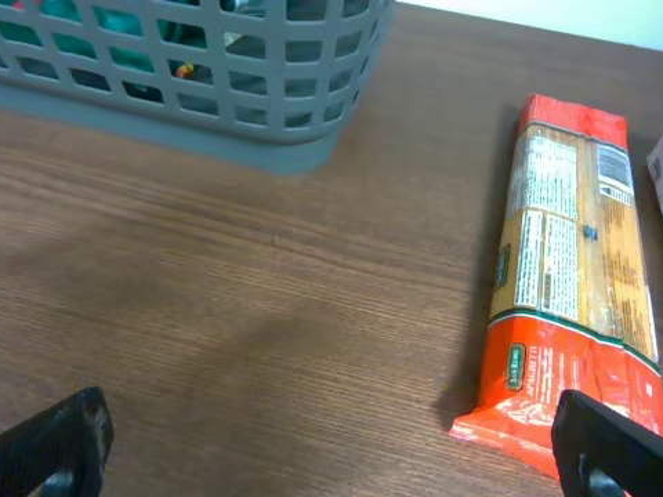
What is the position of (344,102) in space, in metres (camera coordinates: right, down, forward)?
(0.008, -0.092, 0.281)

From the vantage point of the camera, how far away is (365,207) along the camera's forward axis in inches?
12.09

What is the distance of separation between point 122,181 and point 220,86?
4.05 inches

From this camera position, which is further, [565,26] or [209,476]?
[565,26]

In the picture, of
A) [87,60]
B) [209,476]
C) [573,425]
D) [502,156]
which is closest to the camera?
[573,425]

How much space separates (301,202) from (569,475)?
0.239m

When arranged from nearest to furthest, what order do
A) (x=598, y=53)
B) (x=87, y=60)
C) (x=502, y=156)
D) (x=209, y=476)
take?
(x=209, y=476), (x=87, y=60), (x=502, y=156), (x=598, y=53)

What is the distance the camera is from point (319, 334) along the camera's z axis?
242mm

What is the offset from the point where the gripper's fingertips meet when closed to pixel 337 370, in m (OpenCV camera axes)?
(0.003, 0.028, 0.134)

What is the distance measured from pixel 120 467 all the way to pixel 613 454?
0.625 ft

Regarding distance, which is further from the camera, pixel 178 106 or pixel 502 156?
pixel 502 156

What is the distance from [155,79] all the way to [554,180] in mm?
258

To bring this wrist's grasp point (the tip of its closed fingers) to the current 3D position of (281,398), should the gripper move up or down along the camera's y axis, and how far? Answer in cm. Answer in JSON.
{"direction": "down", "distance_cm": 3.8}

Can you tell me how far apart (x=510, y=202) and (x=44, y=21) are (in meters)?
0.298

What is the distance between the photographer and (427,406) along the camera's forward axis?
22.2 centimetres

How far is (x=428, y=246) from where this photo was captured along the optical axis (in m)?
0.290

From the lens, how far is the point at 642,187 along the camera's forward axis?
1.149 feet

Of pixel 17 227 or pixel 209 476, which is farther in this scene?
pixel 17 227

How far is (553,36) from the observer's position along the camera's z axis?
1.694 feet

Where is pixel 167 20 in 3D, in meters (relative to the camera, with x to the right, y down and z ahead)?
(-0.083, -0.116, 0.226)

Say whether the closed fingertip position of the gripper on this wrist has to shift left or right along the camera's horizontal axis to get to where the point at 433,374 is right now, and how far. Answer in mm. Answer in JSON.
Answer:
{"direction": "right", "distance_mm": 52}

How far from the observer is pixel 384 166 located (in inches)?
13.29

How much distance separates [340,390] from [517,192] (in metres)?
0.173

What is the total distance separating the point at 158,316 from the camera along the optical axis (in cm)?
24.0

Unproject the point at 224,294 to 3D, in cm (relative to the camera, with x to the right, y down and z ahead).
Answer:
(-6.0, 2.6, 25.3)

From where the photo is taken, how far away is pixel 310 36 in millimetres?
221

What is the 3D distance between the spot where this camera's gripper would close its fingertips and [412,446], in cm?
13.3
